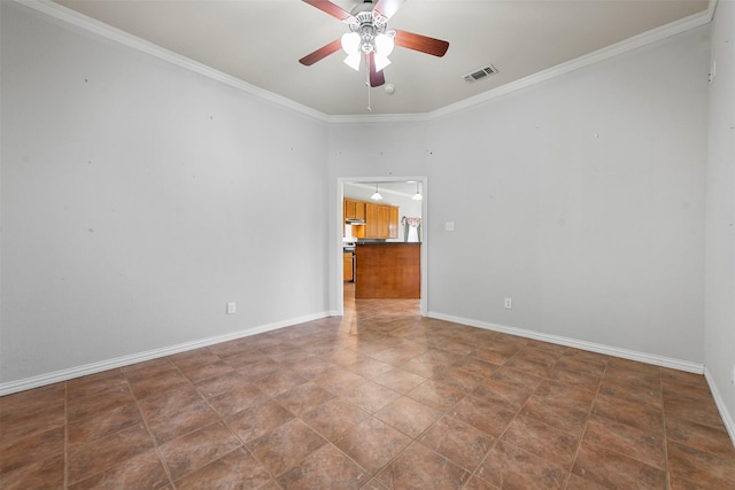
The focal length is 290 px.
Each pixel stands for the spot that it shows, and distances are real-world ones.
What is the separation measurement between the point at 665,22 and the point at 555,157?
124 centimetres

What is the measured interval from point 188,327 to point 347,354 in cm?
163

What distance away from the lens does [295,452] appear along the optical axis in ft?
4.93

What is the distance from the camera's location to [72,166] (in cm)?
235

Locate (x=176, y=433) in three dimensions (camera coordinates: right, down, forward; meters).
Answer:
(-1.09, 1.07, 1.66)

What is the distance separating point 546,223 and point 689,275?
3.81 ft

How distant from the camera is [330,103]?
3863 millimetres

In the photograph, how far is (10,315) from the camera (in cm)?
212

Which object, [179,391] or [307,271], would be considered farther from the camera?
[307,271]

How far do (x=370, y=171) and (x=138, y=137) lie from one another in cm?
263

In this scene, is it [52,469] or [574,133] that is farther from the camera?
[574,133]

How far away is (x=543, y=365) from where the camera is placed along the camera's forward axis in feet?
8.39

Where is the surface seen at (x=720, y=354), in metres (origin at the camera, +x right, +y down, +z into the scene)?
(2.30, 0.71, 1.91)

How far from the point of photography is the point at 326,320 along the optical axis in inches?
158

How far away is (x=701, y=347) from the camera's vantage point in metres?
2.39

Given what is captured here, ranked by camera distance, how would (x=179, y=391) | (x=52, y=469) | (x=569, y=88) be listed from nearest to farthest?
(x=52, y=469)
(x=179, y=391)
(x=569, y=88)

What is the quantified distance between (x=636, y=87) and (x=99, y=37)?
186 inches

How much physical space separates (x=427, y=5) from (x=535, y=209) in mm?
2259

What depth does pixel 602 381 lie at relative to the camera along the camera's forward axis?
226cm

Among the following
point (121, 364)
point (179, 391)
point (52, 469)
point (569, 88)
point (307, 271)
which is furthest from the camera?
point (307, 271)

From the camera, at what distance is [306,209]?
404 centimetres

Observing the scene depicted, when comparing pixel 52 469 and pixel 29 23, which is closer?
pixel 52 469

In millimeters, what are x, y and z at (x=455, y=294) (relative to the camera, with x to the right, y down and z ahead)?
(1192, 670, 3963)
